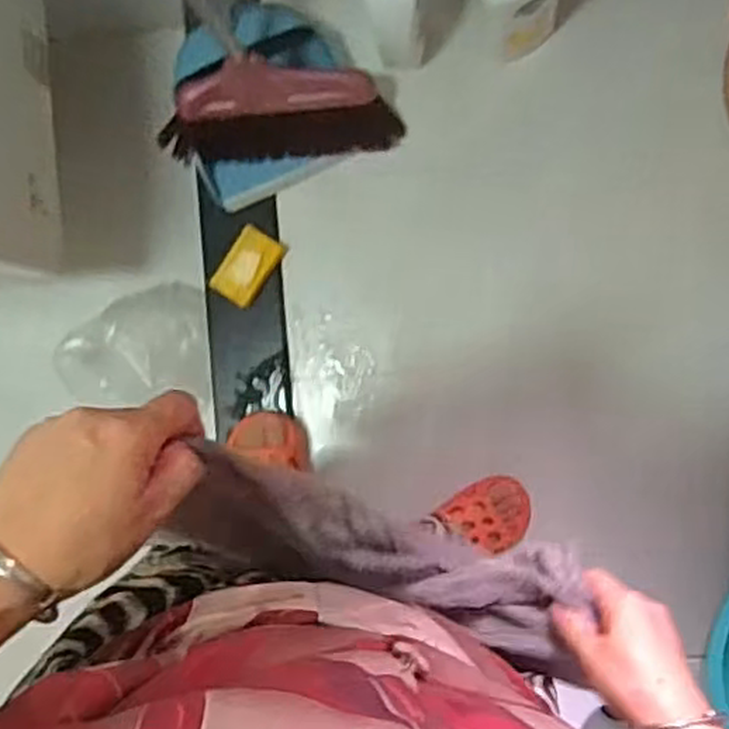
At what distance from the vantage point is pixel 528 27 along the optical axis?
1.115m

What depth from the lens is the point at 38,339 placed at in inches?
57.96

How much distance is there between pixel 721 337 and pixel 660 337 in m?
0.084

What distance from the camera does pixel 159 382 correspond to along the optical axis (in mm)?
1276

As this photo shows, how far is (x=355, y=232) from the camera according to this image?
1242mm

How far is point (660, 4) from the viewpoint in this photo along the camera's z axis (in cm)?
113.6

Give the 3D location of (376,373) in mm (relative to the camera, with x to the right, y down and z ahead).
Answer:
(24, 16, 1247)

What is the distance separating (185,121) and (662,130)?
672 millimetres

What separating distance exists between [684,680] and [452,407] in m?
0.787

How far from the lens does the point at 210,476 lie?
469 millimetres

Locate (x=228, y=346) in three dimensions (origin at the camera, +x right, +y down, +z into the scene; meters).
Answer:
(-0.195, -0.023, 1.259)

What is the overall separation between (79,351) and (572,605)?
934 mm

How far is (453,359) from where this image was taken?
123.4 centimetres

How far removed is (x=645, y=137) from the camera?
1166 mm

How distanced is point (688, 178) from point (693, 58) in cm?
16.2

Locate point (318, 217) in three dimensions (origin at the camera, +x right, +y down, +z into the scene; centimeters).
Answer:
(-6.1, -21.5, 124.8)

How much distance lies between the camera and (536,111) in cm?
120.2

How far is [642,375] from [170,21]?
88.2 cm
